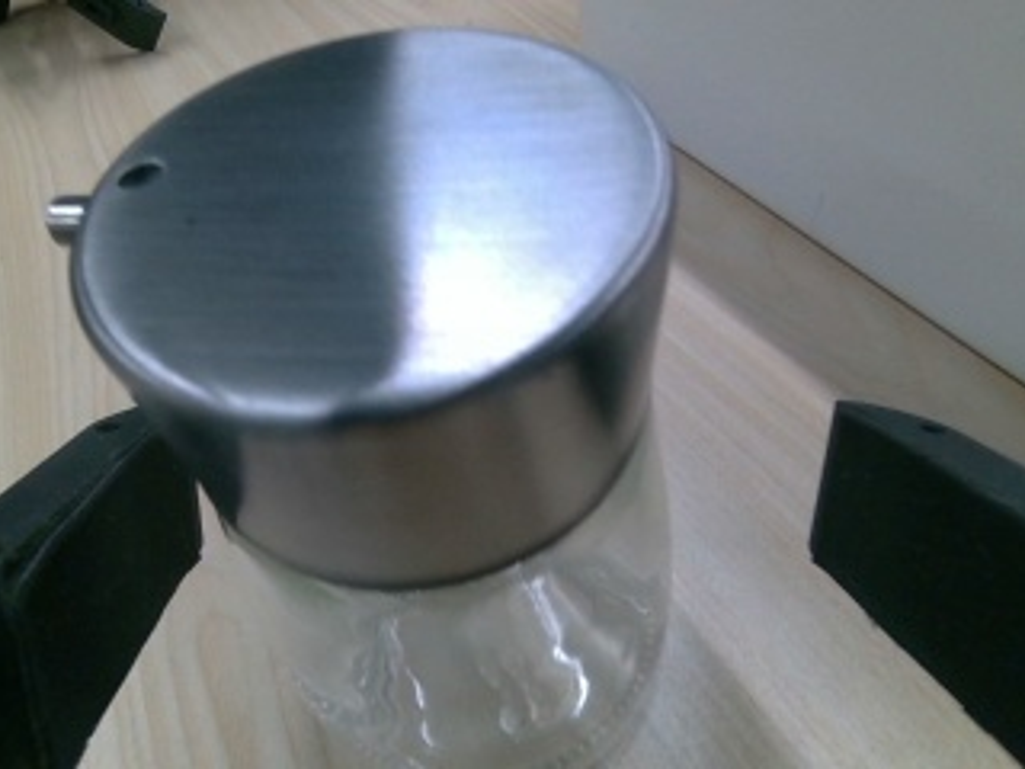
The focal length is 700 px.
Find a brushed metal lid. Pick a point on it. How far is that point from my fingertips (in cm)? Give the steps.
Where the fingertips would meet: at (496, 424), depth ≈ 11.2 cm
Brushed metal lid: at (369, 264), depth ≈ 5.3 cm
Forward = object depth - fingertip depth = 5.3 - 11.2 = -5.9 cm
Right of the fingertips ≈ -1.4 cm
Down from the fingertips ≈ -1.6 cm
Straight-line distance = √(forward² + right² + down²) = √((-5.9)² + (-1.4)² + (-1.6)²) = 6.3 cm
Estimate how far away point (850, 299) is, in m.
0.176
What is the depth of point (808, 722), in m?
0.121
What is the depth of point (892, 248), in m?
0.166
